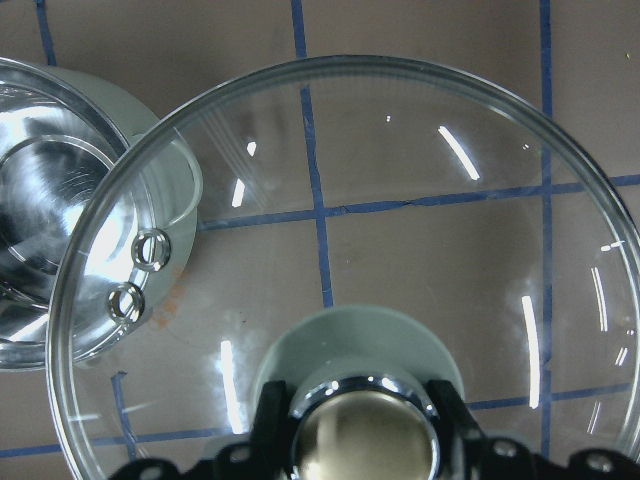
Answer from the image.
If you measured from the camera, would point (245, 84) or point (586, 230) be closer?
point (245, 84)
Please give distance of point (245, 84) from point (565, 384).
50.3 centimetres
Point (544, 219) — depth?
48.2 centimetres
What is the distance between the camera and point (623, 48)?
44.8 centimetres
